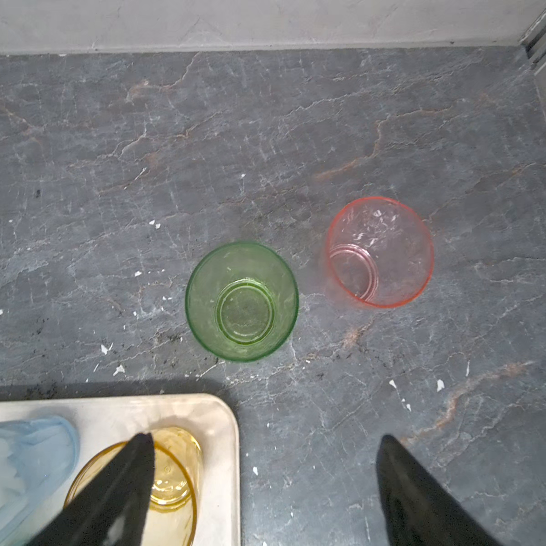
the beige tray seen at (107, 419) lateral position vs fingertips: Left 151 millimeters.
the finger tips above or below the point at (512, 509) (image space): Above.
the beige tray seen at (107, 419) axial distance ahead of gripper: 134 millimeters.
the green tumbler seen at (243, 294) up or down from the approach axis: Down.
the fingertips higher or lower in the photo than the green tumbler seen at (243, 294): Lower.
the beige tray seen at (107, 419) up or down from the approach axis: Down.
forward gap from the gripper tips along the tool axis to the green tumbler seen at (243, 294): 212 millimeters.
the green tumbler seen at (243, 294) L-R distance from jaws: Left 28 millimeters.
